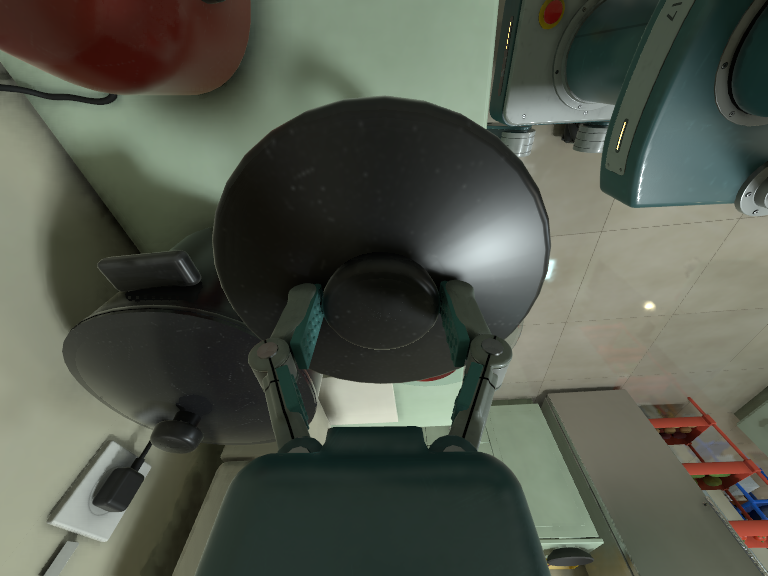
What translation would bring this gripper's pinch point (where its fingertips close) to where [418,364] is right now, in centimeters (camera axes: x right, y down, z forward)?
(2.1, 3.6, 3.9)

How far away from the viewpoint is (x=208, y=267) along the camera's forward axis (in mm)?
283

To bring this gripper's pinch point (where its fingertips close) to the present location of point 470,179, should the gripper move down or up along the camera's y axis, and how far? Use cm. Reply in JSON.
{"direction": "up", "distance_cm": 4.5}

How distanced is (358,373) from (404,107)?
0.438 feet

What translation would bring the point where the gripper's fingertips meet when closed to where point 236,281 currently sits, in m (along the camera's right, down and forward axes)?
(-0.064, -0.010, 0.004)

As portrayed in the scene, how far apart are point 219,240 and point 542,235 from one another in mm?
128

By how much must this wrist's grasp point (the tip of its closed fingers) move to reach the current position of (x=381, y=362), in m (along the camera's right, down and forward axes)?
(0.000, 0.034, 0.037)

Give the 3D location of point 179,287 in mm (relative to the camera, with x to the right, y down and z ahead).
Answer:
(-186, 0, 256)

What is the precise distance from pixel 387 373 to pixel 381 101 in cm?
13.3

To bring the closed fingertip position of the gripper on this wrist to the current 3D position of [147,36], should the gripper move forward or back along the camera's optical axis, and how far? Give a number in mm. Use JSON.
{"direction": "forward", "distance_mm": 58}

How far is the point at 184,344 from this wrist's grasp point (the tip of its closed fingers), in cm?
21.2

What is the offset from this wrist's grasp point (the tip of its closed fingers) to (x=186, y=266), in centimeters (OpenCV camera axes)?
(-17.2, -2.6, 12.6)

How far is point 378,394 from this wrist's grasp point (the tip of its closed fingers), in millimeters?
556

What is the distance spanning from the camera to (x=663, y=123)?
333mm

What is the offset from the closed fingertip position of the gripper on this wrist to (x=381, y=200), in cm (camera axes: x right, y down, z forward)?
(0.0, -3.9, -2.0)

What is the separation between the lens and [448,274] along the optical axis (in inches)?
4.69

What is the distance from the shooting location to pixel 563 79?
1.966 ft

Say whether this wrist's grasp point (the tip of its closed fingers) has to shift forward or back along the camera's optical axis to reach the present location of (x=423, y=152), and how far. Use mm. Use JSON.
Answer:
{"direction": "back", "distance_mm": 29}

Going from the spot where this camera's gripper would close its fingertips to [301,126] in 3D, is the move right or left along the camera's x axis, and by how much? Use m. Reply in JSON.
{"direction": "left", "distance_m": 0.024}

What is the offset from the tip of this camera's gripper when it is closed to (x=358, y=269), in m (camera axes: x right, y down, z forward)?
(-0.008, -0.014, -0.016)
